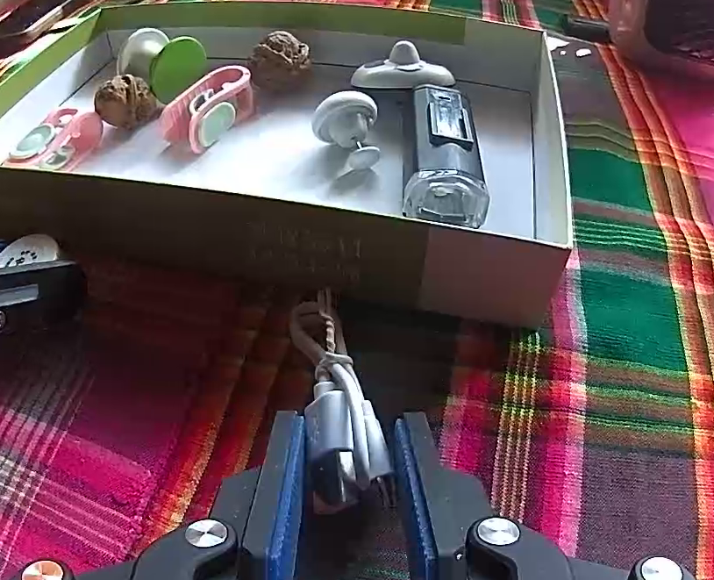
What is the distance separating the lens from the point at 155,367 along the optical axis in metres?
0.148

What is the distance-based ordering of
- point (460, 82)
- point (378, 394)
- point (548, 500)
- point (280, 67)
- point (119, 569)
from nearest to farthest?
point (119, 569) < point (548, 500) < point (378, 394) < point (280, 67) < point (460, 82)

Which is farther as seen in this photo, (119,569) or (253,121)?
(253,121)

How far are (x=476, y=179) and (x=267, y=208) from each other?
2.75 inches

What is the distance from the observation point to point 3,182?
0.158 metres

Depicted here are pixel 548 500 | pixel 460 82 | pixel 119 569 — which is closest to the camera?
pixel 119 569

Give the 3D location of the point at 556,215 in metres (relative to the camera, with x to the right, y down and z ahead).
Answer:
(0.060, -0.022, 0.152)

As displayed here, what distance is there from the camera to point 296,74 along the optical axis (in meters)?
0.225

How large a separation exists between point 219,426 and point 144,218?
67mm

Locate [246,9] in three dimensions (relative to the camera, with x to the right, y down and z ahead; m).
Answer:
(-0.054, -0.141, 0.241)

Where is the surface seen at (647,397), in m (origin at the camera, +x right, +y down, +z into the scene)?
(0.086, 0.032, 0.140)

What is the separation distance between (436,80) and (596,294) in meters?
0.111

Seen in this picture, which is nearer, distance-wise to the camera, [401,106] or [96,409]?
[96,409]

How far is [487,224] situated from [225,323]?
95 millimetres

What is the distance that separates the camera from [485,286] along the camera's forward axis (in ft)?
0.477

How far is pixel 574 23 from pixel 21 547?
0.390 meters

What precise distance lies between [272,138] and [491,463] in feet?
0.505

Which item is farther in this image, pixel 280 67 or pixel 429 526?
pixel 280 67

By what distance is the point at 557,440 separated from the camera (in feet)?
0.438

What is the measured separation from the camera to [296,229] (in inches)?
5.67

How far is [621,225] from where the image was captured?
0.187 meters

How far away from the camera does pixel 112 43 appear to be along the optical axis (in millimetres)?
267

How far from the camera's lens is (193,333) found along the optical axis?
15.5cm
